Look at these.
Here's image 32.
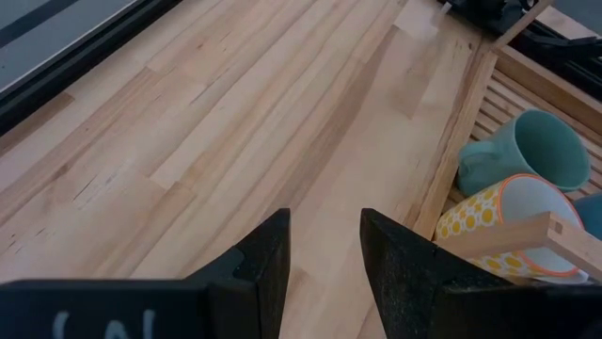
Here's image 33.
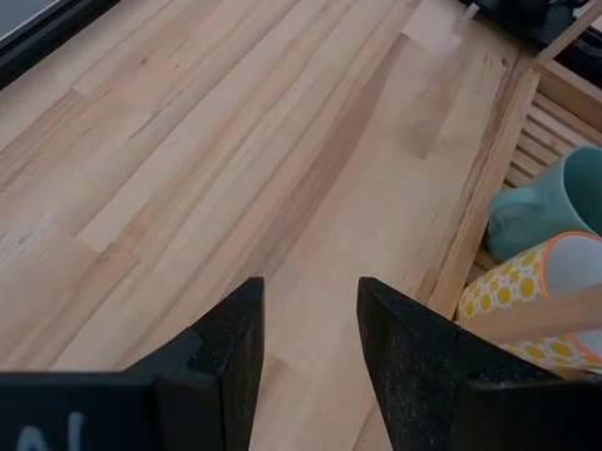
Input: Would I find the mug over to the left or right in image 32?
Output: right
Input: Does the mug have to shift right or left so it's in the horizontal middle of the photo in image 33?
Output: left
